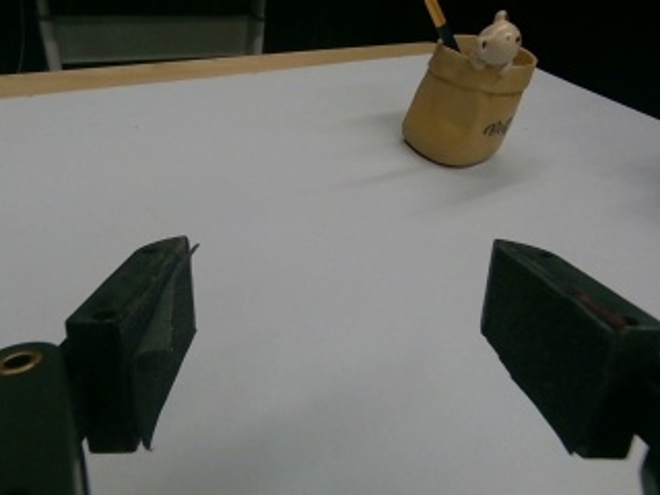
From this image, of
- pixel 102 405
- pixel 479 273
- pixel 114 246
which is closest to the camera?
pixel 102 405

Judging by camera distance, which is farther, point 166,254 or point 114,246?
point 114,246

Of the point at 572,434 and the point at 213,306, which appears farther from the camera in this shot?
the point at 213,306

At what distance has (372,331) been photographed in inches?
8.45

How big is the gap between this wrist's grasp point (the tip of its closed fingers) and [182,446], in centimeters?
9.3

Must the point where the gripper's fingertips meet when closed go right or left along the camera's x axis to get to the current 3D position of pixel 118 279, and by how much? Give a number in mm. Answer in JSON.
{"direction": "left", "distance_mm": 35}

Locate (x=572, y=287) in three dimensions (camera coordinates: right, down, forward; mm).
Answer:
(42, 7, 82)

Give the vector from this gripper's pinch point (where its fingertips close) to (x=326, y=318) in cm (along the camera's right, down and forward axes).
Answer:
(-0.2, 2.6, 10.1)

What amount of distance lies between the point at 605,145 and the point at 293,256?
0.363 m

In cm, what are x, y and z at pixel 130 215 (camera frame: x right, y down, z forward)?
(-11.2, -1.8, 24.3)

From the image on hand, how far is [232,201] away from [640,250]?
271 millimetres

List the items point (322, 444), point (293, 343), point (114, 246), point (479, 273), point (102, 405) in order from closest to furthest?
point (102, 405), point (322, 444), point (293, 343), point (114, 246), point (479, 273)

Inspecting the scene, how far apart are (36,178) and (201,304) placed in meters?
0.140

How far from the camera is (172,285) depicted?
0.252 ft

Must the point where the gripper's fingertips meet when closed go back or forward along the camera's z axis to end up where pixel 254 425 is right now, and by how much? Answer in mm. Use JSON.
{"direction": "forward", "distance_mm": 53}

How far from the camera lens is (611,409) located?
0.240 feet

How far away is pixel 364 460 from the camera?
0.166 metres

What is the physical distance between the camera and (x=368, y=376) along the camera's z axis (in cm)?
19.5

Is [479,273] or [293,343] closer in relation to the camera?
[293,343]

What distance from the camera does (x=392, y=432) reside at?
0.177 m

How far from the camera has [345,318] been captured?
0.217 metres

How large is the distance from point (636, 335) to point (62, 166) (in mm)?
296

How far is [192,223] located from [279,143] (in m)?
0.117

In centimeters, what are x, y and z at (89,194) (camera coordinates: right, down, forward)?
(-14.0, -3.1, 25.0)

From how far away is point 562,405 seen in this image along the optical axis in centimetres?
8.1

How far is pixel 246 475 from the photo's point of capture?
153 mm

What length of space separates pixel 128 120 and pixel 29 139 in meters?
0.069
